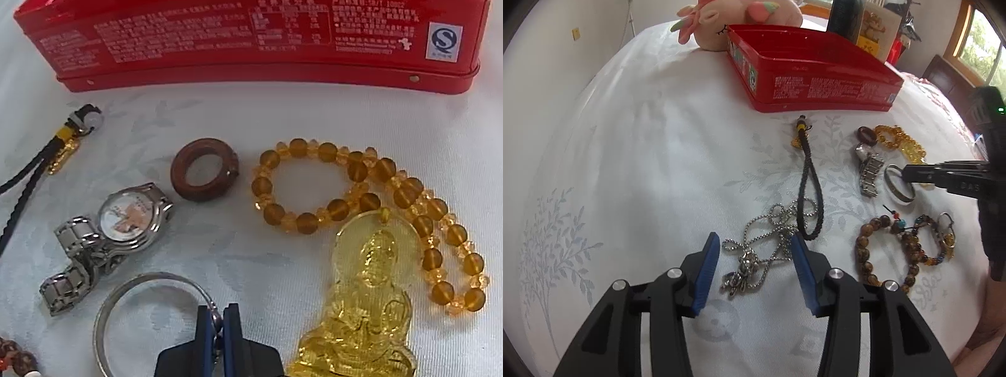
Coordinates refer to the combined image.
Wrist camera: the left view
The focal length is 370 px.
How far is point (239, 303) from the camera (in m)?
0.13
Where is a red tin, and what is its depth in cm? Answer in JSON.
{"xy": [275, 10], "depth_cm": 13.5}
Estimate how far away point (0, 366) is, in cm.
13.1
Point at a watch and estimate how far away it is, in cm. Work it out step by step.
Pixel: (107, 244)
Endpoints: (77, 216), (117, 266)
Size in pixels = √((117 − 77)² + (266 − 216)²) = 64 px
True size ≈ 2.7 cm
Depth = focal length × true size / size in pixels = 370 × 2.7 / 64 = 15.6 cm
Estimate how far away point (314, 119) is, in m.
0.16
